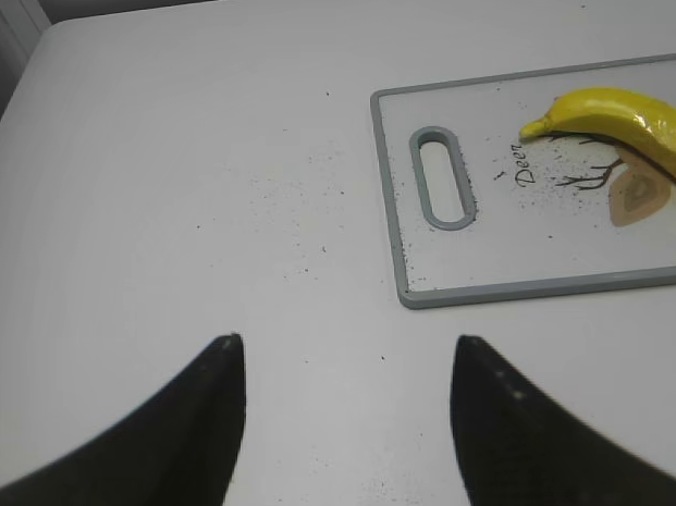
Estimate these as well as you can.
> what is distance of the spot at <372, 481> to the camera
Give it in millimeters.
I'd estimate 311mm.
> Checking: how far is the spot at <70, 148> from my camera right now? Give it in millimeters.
The depth is 503mm.
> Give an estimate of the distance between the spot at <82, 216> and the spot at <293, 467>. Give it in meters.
Around 0.279m.
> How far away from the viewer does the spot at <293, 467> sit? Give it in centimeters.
Estimated at 32.0cm.
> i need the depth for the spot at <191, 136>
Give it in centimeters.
49.5cm.
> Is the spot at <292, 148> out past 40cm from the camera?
yep
